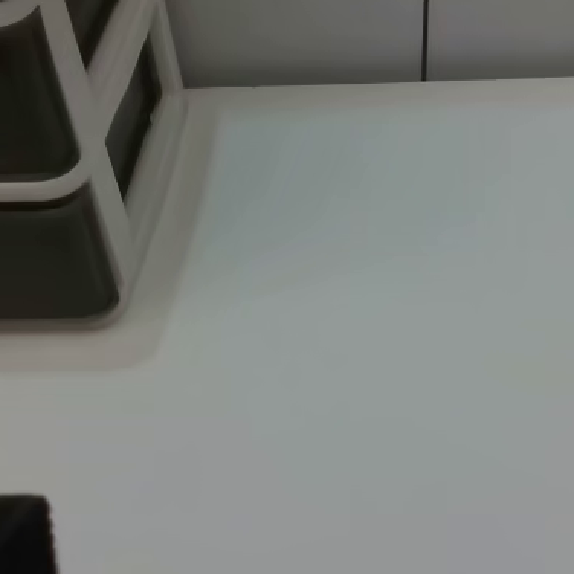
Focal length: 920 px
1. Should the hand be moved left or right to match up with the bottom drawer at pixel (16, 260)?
left
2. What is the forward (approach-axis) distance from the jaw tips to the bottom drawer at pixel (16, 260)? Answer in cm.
36cm
